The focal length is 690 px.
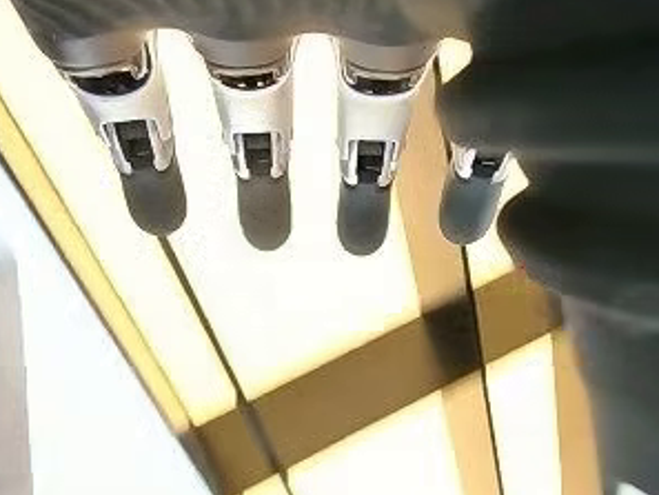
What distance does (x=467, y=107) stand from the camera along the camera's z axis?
74mm

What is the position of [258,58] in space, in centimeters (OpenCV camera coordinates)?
(-1.2, -3.0, 12.0)

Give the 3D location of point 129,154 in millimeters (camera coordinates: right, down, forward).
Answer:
(-42, -19, 151)

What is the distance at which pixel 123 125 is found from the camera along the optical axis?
14.1 cm

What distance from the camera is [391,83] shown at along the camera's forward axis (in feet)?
0.474

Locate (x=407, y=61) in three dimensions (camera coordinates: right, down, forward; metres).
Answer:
(0.014, -0.033, 0.135)

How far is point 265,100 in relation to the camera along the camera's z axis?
149mm

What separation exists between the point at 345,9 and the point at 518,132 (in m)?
0.033

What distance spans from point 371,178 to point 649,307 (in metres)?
0.106

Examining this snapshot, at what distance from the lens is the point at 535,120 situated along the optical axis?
68 mm

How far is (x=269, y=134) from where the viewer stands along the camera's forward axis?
0.522 ft

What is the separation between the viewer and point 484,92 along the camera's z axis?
0.071 meters

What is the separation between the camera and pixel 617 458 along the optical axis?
81 mm

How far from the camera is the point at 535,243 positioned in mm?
76
